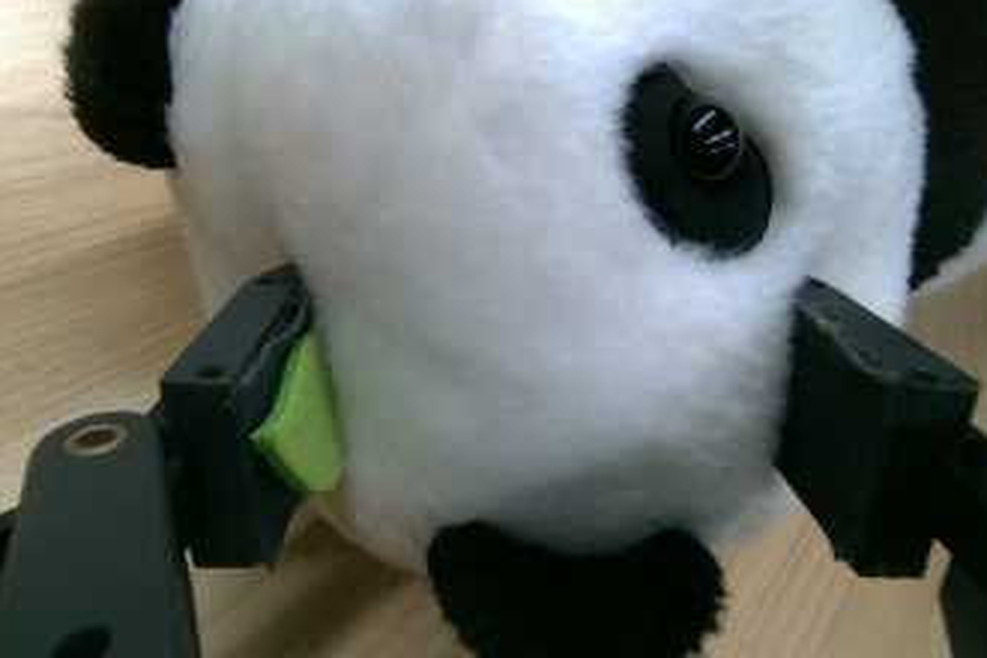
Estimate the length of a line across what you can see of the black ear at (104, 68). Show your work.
True size ≈ 1.8 cm
Opposite edges: (66, 66), (167, 73)
Apparent size = √((167 − 66)² + (73 − 66)²) = 101 px
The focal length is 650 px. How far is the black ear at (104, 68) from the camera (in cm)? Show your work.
Depth = focal length × true size / apparent size = 650 × 1.8 / 101 = 11.6 cm
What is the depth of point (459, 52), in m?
0.08
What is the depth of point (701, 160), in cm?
8.8
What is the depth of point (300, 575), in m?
0.12
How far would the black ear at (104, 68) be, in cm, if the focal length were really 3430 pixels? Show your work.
Depth = focal length × true size / apparent size = 3430 × 1.8 / 101 = 61.1 cm
